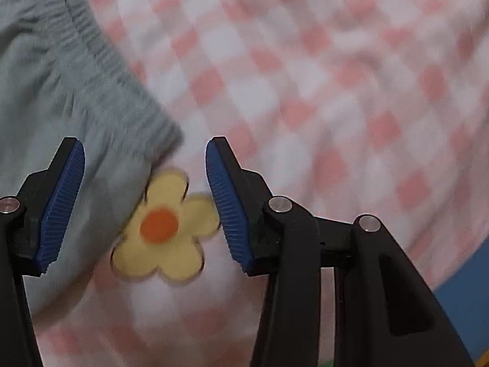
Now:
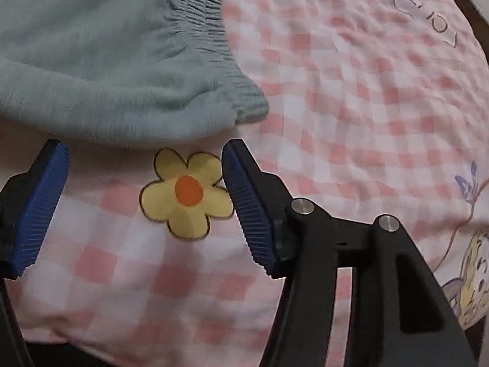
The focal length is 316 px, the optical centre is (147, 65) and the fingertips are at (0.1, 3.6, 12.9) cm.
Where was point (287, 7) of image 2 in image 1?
out of view
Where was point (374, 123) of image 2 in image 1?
out of view
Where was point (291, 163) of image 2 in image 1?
[261, 102]
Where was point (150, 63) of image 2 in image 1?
[54, 125]
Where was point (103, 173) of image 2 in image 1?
[82, 274]
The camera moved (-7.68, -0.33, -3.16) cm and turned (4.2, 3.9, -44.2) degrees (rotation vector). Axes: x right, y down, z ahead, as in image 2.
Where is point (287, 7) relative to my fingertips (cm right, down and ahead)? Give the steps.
Match in image 1: out of view, so can't triangulate
Depth ≈ 27.5 cm
Right of the camera ≈ 13.3 cm
Down from the camera ≈ -5.5 cm
Offset = (right, down, depth) − fingertips = (13.3, -5.5, 27.5) − (0.1, 3.6, 12.9) = (13.2, -9.1, 14.6) cm
Is that point where the fingertips would close? no
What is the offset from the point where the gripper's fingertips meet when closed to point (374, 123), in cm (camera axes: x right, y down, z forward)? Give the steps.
Match in image 1: out of view, so can't triangulate
Depth ≈ 21.1 cm
Right of the camera ≈ 19.1 cm
Down from the camera ≈ 4.9 cm
Offset = (right, down, depth) − fingertips = (19.1, 4.9, 21.1) − (0.1, 3.6, 12.9) = (19.0, 1.3, 8.2) cm
Is that point where the fingertips would close? no
